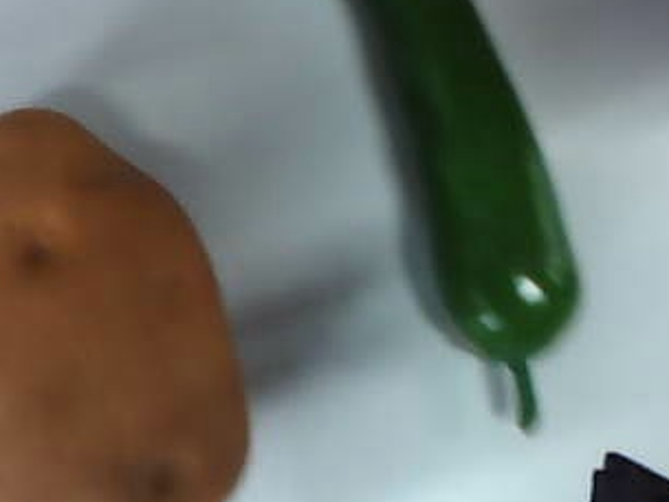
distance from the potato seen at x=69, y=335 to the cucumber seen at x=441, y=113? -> About 10.1 cm.
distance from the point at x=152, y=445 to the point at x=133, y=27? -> About 11.7 cm.
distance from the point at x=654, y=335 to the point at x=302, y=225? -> About 9.3 cm.
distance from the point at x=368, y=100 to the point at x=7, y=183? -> About 10.3 cm.
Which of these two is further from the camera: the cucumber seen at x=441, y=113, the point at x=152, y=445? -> The cucumber seen at x=441, y=113.
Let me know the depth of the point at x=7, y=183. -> About 17.6 cm.
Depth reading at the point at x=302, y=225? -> About 24.4 cm.
